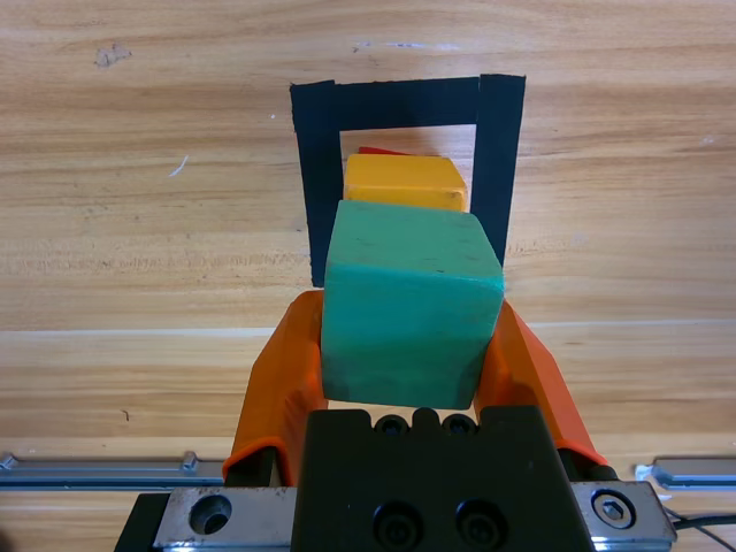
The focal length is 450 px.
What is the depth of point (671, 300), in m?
0.25
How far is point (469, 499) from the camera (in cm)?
6.6
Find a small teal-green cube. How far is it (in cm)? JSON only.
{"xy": [407, 303], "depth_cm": 10.6}
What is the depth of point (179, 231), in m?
0.23
